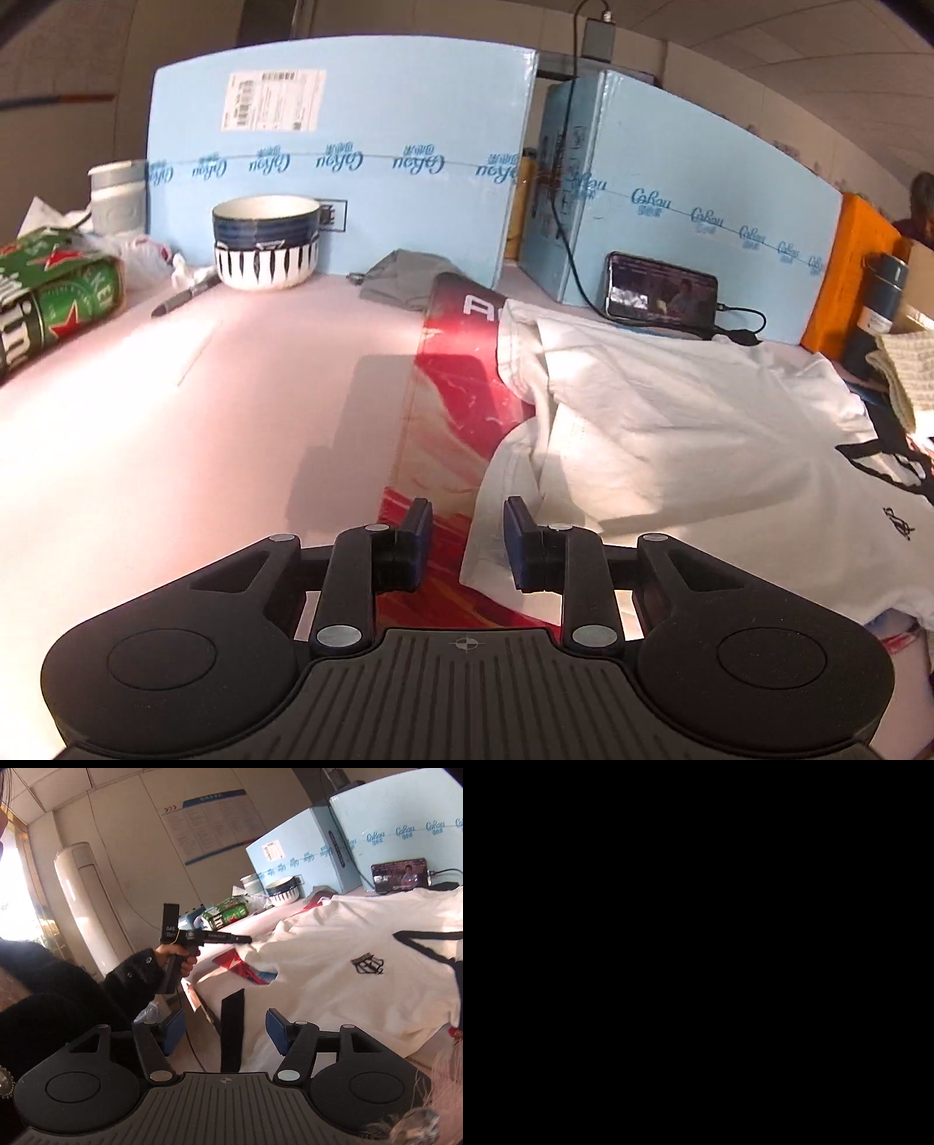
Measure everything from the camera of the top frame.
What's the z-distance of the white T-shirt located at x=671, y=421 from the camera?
253 millimetres
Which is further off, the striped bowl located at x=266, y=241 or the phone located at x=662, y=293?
the phone
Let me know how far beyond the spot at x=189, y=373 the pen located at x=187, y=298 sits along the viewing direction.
98 millimetres
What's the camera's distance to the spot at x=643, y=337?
398 millimetres
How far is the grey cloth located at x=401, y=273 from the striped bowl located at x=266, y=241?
134 millimetres
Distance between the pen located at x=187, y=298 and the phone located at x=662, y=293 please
500 millimetres
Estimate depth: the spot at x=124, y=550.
125 millimetres
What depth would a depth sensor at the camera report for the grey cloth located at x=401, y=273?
404 millimetres
